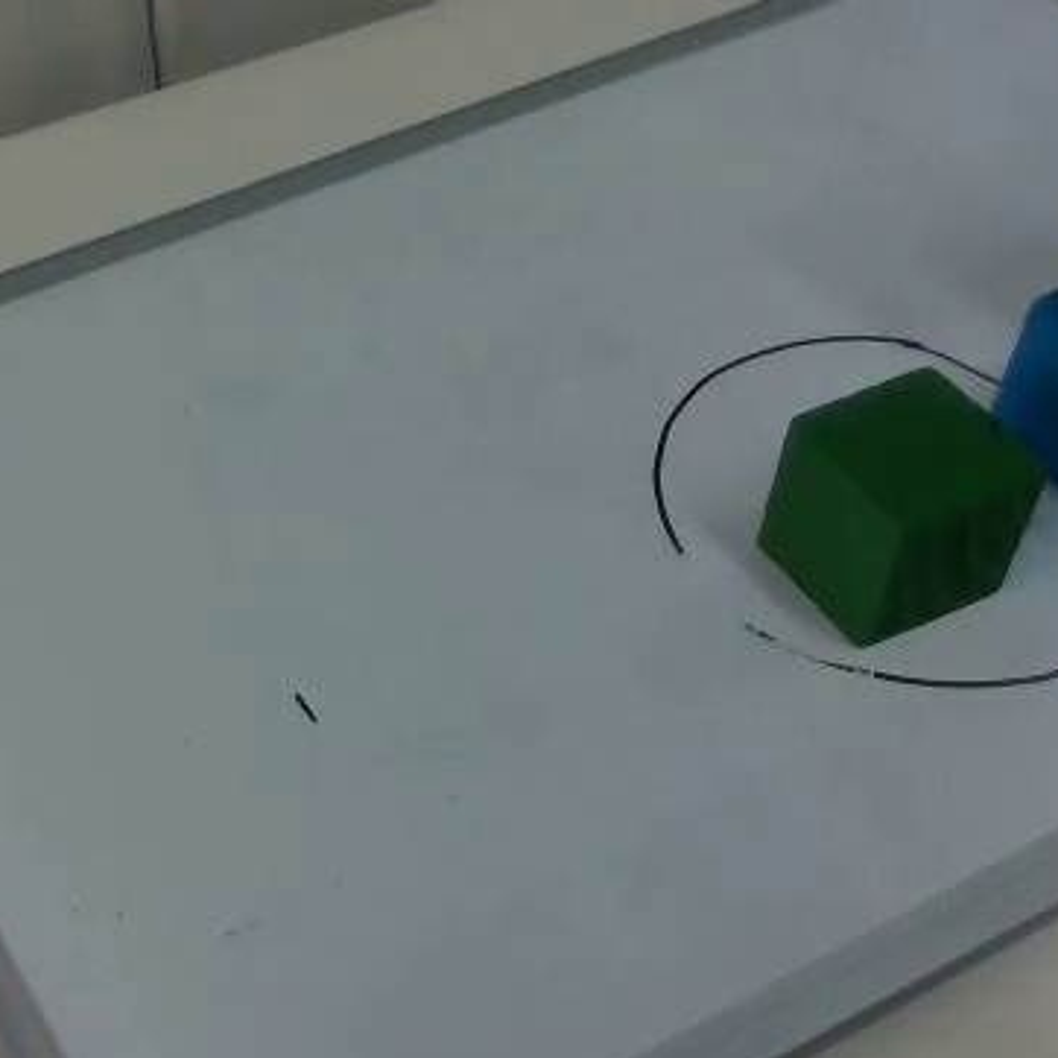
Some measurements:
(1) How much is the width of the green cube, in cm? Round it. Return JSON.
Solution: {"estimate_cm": 8}
